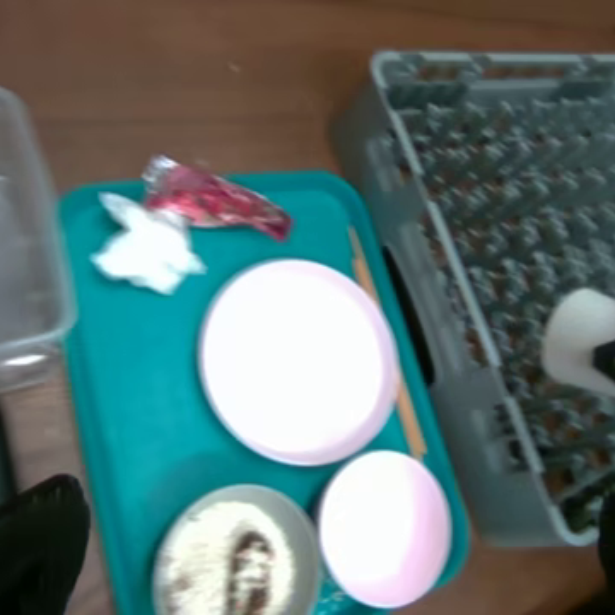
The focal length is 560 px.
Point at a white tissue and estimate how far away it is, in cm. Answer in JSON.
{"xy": [146, 257], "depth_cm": 45.6}
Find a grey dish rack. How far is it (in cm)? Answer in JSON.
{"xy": [525, 164], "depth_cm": 70.0}
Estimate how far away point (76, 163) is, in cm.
48.8
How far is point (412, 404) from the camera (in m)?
0.549
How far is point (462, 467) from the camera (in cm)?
54.3
